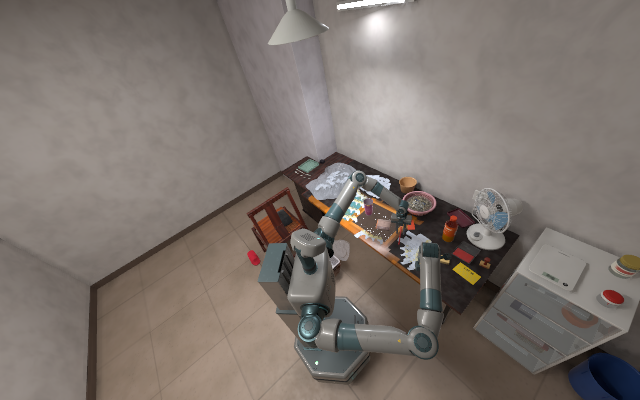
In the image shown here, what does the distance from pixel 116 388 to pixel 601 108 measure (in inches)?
143.75

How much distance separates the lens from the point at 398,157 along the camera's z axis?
1.945 metres

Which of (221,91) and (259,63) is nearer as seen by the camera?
(259,63)

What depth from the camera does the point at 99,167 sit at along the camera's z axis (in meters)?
2.313

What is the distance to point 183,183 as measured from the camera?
2884 millimetres

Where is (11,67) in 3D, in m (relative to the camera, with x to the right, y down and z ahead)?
(-2.342, -1.006, 1.738)

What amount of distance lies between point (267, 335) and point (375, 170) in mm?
1810

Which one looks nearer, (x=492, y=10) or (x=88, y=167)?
(x=492, y=10)

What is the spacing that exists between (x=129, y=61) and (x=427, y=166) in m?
2.802

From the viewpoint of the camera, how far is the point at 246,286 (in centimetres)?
242.7

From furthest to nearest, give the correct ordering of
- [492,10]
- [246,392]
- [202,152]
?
[202,152], [246,392], [492,10]

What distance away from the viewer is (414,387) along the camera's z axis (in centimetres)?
160.0

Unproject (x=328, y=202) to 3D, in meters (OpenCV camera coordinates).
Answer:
(0.075, 0.022, 2.034)

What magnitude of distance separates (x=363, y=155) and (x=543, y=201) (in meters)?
1.381

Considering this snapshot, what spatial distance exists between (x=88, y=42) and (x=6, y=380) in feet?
8.320

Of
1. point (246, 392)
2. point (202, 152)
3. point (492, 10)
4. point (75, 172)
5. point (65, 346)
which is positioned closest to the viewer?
point (492, 10)

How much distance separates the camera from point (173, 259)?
2.907m

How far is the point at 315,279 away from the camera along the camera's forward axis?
1042 millimetres

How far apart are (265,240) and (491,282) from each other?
196.0 cm

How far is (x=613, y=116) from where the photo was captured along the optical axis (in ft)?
3.005

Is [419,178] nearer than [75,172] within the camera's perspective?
Yes

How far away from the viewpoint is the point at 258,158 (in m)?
3.387

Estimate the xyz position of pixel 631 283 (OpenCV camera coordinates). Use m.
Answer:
(1.434, 0.384, 1.054)
